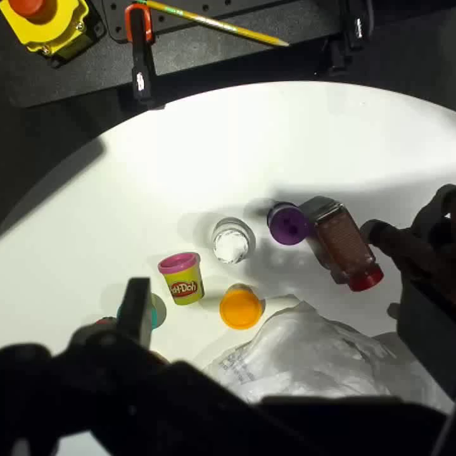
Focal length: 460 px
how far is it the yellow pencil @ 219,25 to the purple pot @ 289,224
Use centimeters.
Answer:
26.3 centimeters
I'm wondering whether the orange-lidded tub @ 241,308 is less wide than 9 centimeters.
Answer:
yes
